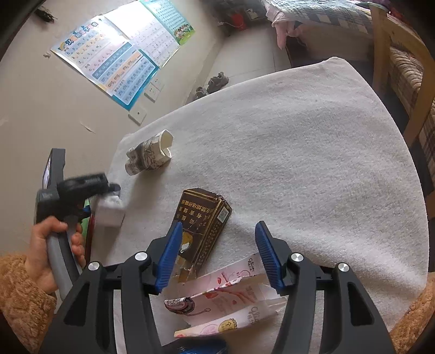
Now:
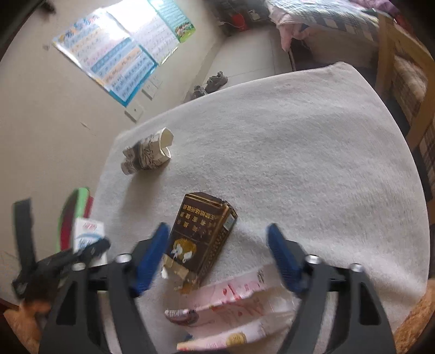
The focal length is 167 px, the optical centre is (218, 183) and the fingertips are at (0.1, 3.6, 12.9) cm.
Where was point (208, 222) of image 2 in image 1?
[204, 215]
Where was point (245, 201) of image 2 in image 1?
[239, 195]
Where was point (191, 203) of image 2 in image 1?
[188, 198]
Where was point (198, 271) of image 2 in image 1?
[194, 260]
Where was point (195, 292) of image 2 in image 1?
[193, 281]
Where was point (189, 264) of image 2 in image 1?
[185, 254]
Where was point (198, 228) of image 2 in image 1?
[194, 220]
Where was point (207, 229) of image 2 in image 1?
[203, 221]
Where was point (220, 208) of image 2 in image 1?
[215, 202]
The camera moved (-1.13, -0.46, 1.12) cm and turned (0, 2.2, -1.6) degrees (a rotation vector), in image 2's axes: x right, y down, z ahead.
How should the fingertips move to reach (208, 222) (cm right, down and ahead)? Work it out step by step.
Same point in image 1: (204, 215)
Lens distortion: too large to triangulate
Depth ~ 13.8 cm
Right of the camera = (x - centre x) * depth / focal length = (208 - 218) * 13.8 / 167 = -0.8 cm
Down from the camera = (y - centre y) * depth / focal length = (222 - 183) * 13.8 / 167 = 3.2 cm
Offset = (right, down, depth) - fingertips = (-0.8, 3.2, 13.8) - (0.1, 3.6, 12.9) = (-0.9, -0.4, 0.9) cm
Is that point where the fingertips would close? maybe
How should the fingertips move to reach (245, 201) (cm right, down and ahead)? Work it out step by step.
Same point in image 1: (239, 195)
Lens distortion: small
With the camera's turn undone = (239, 195) rotated by (0, -2.2, 1.6) degrees = (232, 195)
Shift in x = 232 - 245 = -13 px
Pixels from centre = 232 - 218 = 14 px
Depth = (focal length * move right - pixels from centre * move ahead) / shift = (167 * (-1.13) - 14 * 1.12) / (-13) = (-188.71 - 15.68) / (-13) = -204.39 / (-13) = 15.7 cm
Right of the camera = (x - centre x) * depth / focal length = (245 - 218) * 15.7 / 167 = 2.5 cm
Down from the camera = (y - centre y) * depth / focal length = (201 - 183) * 15.7 / 167 = 1.7 cm
Offset = (right, down, depth) - fingertips = (2.5, 1.7, 15.7) - (0.1, 3.6, 12.9) = (2.4, -1.9, 2.8) cm
Is that point where the fingertips would close? no
